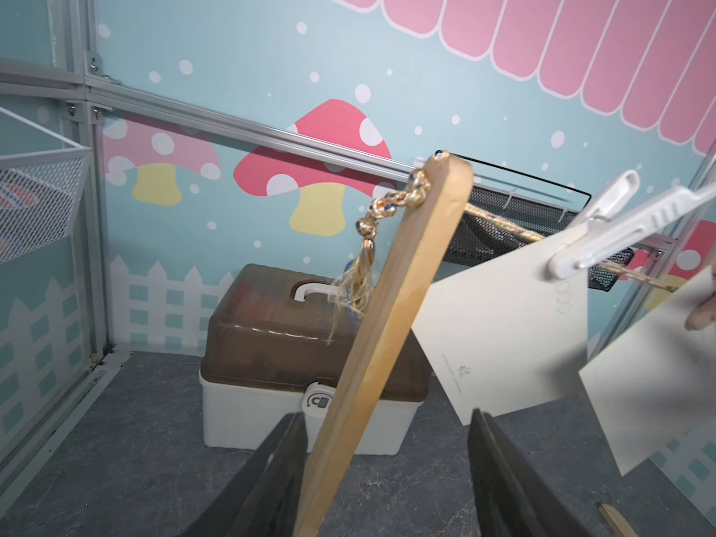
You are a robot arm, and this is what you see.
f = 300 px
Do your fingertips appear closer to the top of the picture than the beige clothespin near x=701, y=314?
No.
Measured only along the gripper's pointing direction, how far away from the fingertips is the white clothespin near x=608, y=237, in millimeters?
It's 59 mm.
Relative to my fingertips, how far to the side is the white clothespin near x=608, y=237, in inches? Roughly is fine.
For the white clothespin near x=608, y=237: 4 in to the right.
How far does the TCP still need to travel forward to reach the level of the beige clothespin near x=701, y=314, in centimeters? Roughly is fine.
About 8 cm, forward only.
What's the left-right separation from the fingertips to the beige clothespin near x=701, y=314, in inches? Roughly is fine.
Probably 7 in to the right.
